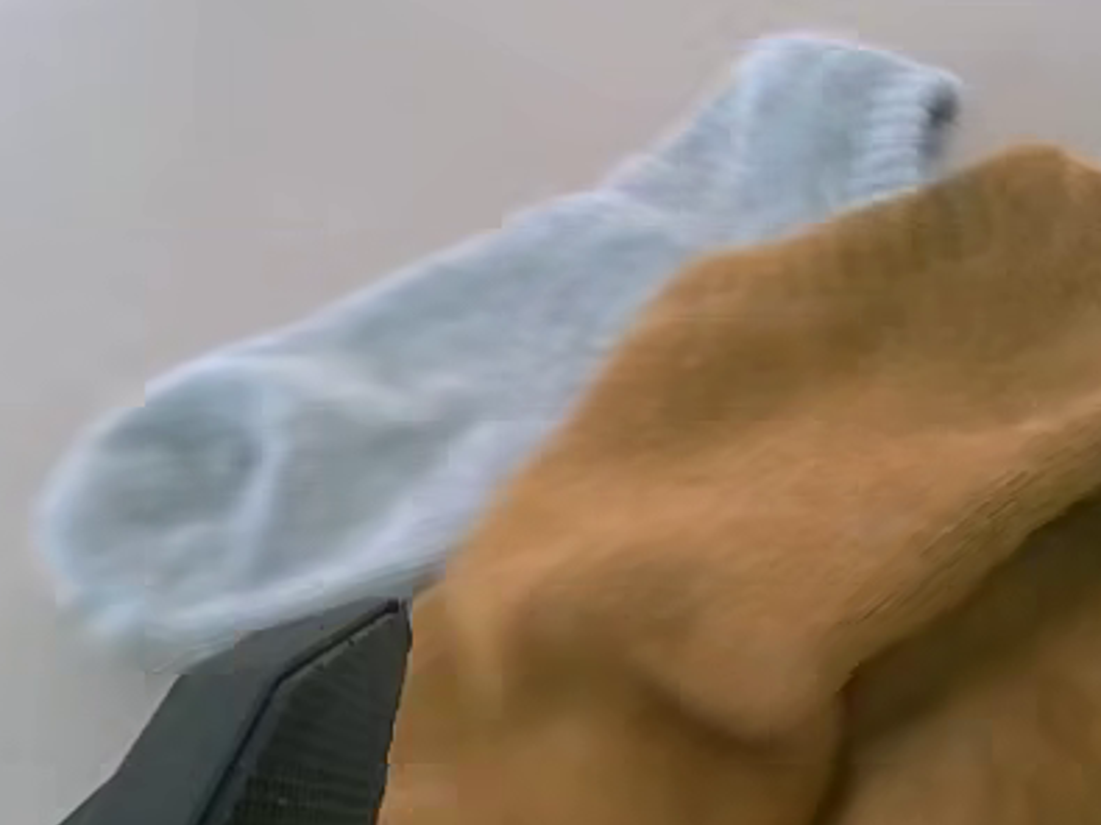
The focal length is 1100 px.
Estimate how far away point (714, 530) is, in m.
0.123
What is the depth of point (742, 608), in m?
0.115
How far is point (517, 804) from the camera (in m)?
0.118
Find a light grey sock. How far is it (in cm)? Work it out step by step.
Pixel: (299, 472)
Opposite edges: (68, 605), (951, 112)
Apparent span = √((951 − 68)² + (605 − 112)²) = 1011 px
Actual span ≈ 20.1 cm
Depth = focal length × actual span / apparent span = 1100 × 20.1 / 1011 = 21.9 cm
